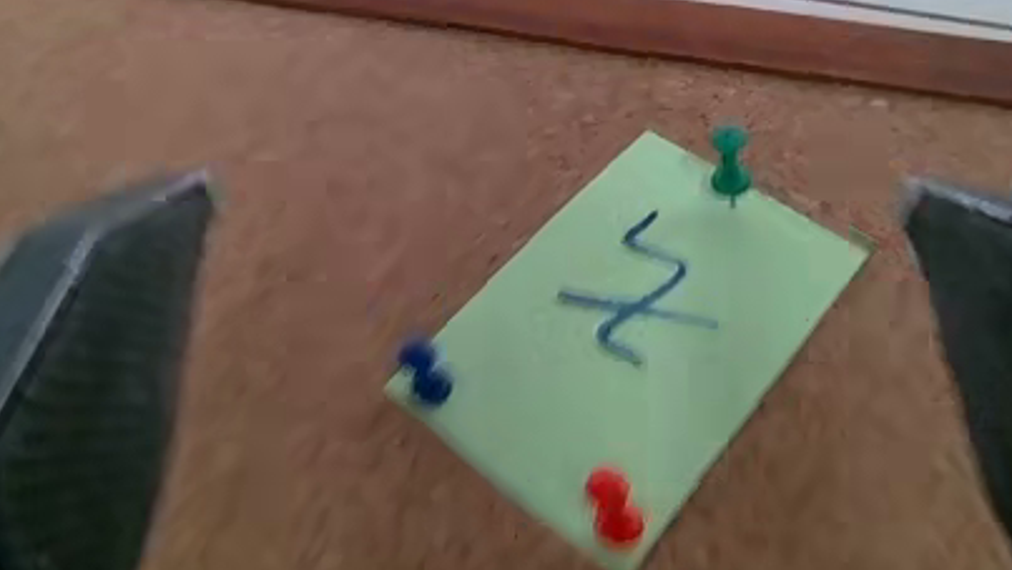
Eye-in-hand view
If the green pushpin at pixel (729, 184) got shoved away from the green note, would it move to the right from the camera's view?
Answer: Yes.
In image terms, which way, right or left, should the gripper shift to go from the green note over to the green pushpin at pixel (729, 184)?
Answer: Right.
